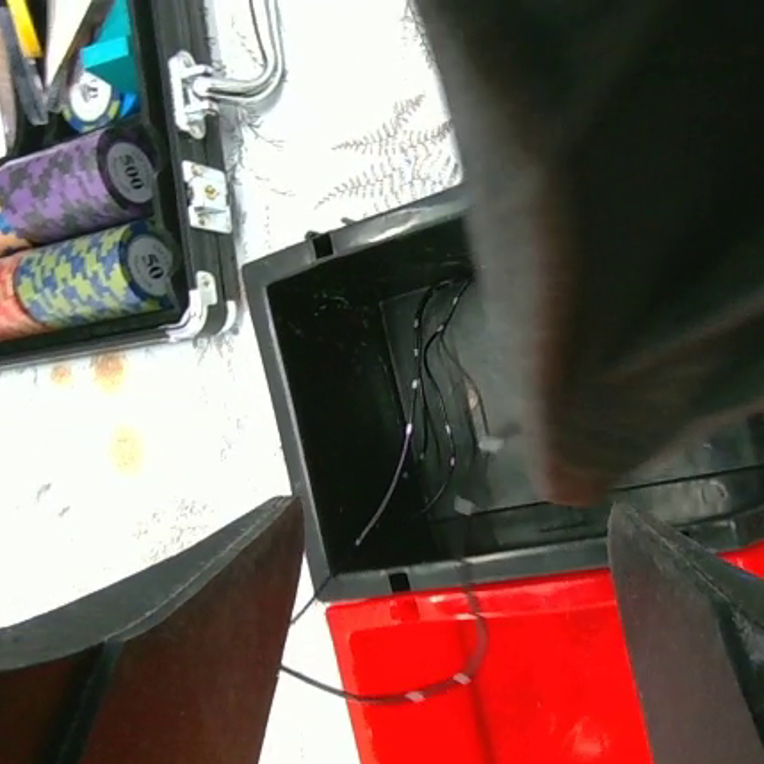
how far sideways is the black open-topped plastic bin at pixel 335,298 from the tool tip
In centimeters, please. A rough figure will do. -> 5 to the left
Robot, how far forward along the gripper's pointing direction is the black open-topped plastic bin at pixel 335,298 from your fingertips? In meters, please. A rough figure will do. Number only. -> 0.13
